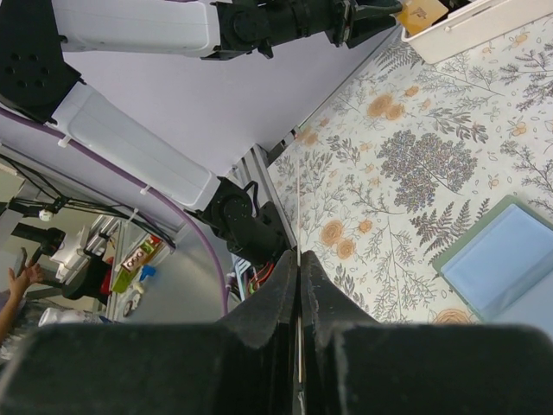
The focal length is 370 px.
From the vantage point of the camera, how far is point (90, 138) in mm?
411

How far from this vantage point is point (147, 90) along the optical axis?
0.710 m

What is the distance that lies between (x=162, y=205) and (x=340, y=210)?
1.623 feet

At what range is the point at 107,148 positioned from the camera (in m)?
0.422

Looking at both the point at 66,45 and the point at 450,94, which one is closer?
the point at 66,45

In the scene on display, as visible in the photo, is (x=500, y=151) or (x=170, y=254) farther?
(x=170, y=254)

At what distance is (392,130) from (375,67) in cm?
17.1

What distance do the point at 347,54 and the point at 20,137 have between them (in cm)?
63.9

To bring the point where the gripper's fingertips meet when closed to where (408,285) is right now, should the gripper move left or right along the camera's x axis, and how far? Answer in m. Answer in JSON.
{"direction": "right", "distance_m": 0.132}

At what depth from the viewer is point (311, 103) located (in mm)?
790

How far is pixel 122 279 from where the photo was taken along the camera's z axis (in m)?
0.946

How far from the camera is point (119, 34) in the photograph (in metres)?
0.414

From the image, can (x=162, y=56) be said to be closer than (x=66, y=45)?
No

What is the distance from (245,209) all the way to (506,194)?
0.317 meters

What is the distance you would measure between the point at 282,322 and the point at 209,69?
2.320ft

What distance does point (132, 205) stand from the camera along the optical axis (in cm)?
86.0

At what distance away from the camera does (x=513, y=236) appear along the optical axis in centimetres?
32.4

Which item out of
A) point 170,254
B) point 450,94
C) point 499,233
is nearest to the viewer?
point 499,233

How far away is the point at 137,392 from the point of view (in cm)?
3.1

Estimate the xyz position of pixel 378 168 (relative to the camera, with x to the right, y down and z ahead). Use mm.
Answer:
(141, -54, 511)

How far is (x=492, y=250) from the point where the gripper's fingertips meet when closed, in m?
0.265

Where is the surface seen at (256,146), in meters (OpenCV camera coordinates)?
(-0.042, -0.132, 0.816)

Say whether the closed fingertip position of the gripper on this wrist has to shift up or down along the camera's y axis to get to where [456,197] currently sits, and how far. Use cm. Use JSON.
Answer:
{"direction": "up", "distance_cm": 3.1}

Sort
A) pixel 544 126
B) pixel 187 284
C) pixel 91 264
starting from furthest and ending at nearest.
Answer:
1. pixel 91 264
2. pixel 187 284
3. pixel 544 126

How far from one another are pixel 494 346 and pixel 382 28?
24.52 inches

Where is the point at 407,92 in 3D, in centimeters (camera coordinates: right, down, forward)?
(19.5, -17.0, 54.4)

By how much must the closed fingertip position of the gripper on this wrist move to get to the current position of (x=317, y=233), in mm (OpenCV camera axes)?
(51, 18, 389)
